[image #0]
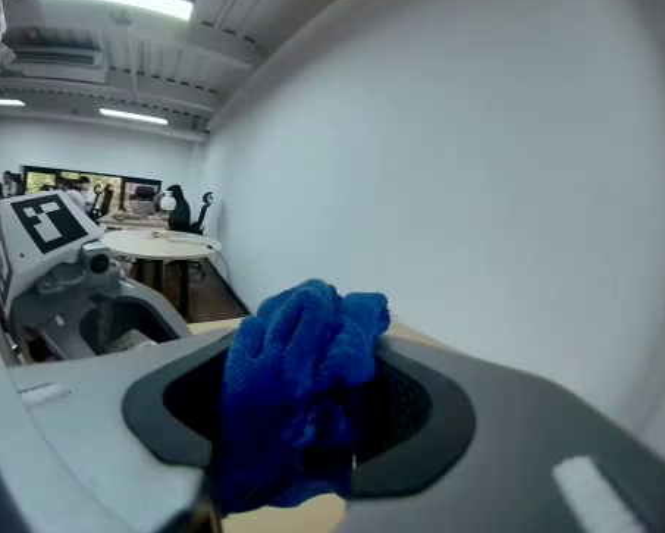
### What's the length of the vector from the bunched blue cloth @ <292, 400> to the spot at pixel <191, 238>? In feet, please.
6.5 ft.

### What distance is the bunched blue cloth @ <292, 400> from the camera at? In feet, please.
0.3 ft.

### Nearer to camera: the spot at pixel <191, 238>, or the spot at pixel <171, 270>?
The spot at pixel <191, 238>.

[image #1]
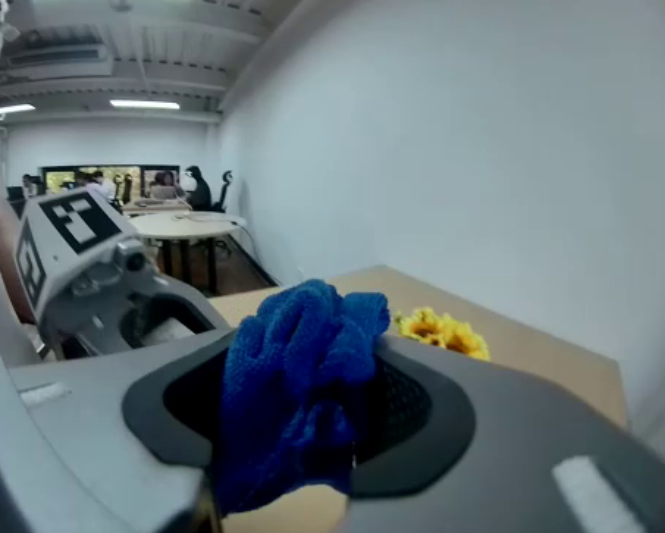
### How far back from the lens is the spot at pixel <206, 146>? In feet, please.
12.1 ft.

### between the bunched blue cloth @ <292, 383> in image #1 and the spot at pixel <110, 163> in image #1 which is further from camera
The spot at pixel <110, 163> in image #1.

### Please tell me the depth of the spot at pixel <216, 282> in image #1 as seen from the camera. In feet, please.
5.9 ft.

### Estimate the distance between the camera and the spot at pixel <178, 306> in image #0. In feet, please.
5.8 ft.

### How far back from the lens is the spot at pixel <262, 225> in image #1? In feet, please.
7.0 ft.

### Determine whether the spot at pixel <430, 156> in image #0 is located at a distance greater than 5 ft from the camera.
No.

